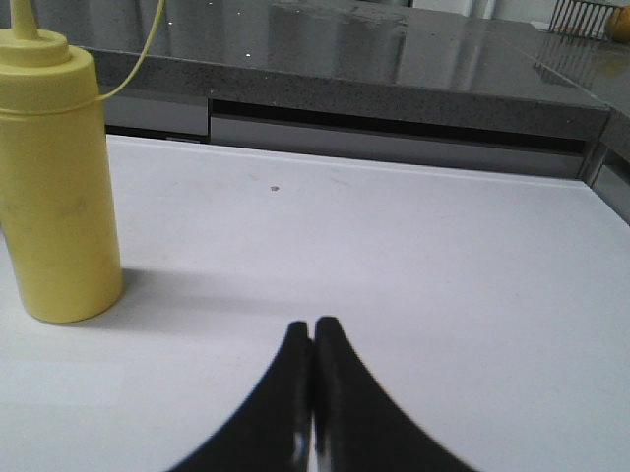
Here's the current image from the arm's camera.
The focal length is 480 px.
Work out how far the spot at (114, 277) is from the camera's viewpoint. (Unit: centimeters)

roughly 33.0 cm

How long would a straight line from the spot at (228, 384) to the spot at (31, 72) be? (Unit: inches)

roughly 7.8 in

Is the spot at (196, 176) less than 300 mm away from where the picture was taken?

no

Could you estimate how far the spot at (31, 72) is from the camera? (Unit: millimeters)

roughly 239 mm

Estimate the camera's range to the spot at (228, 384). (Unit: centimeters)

roughly 29.3 cm

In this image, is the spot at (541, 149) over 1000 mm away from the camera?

no

